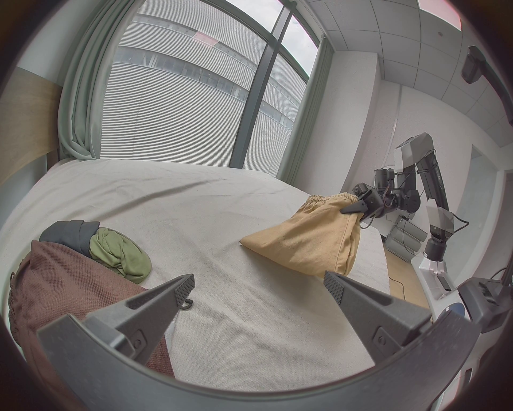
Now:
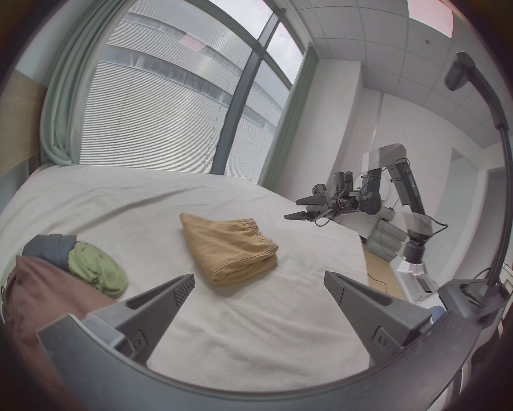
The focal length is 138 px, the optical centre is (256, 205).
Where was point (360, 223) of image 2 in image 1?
[382, 220]
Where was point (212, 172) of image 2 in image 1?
[230, 166]
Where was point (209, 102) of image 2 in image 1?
[225, 98]
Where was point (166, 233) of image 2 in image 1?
[190, 221]
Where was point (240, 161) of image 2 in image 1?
[258, 156]
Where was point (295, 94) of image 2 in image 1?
[311, 87]
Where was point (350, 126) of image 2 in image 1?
[369, 119]
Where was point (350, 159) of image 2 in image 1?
[370, 152]
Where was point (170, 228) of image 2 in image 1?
[193, 217]
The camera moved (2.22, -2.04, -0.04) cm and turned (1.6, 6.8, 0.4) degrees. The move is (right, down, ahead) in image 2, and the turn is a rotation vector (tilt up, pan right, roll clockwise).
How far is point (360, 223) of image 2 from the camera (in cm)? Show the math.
Same point in image 1: (382, 220)
Lens distortion: too large to triangulate
Estimated depth ≈ 222.5 cm
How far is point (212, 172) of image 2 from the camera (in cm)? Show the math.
Same point in image 1: (230, 166)
Lens distortion: small
With the camera's turn undone = (230, 166) rotated by (-1.6, -6.8, -0.4) degrees = (213, 169)
Parallax in y = 169 - 172 = -3 px, too small to triangulate
Estimated depth ≈ 151.3 cm
